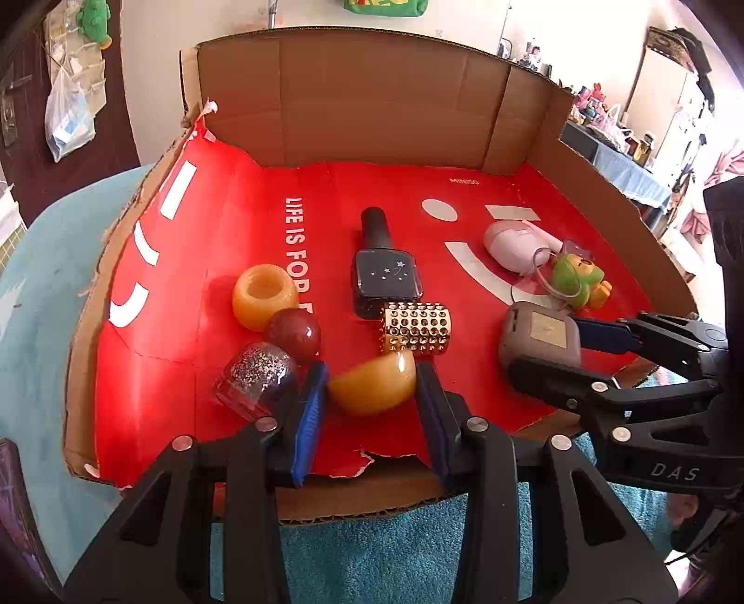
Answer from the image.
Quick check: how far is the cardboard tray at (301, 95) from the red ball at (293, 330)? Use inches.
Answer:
8 inches
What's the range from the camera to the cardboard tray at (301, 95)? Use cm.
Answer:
19 centimetres
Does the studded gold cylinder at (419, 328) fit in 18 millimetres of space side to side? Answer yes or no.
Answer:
No
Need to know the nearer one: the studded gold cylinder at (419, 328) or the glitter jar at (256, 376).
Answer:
The glitter jar
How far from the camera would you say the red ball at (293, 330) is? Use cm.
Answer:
12 centimetres
